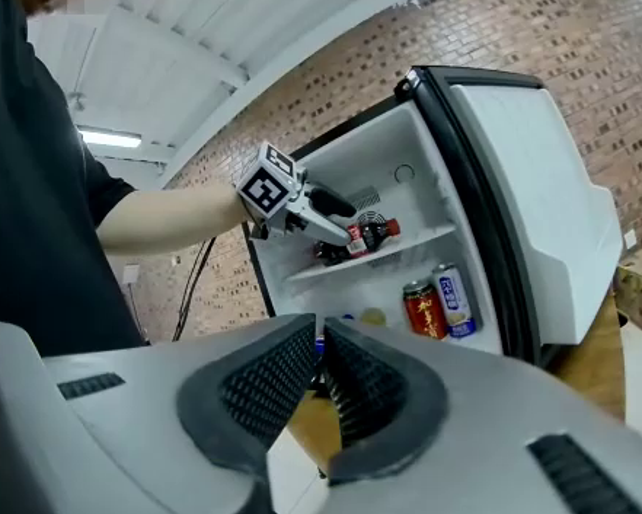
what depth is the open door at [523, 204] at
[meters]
0.23 metres.
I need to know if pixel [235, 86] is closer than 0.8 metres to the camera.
No.
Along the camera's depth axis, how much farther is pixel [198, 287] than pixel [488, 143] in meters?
2.44 metres.
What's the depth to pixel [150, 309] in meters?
3.64 metres.
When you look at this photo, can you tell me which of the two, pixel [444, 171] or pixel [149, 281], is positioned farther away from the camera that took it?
Pixel [149, 281].
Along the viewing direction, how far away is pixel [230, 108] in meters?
1.83 metres.
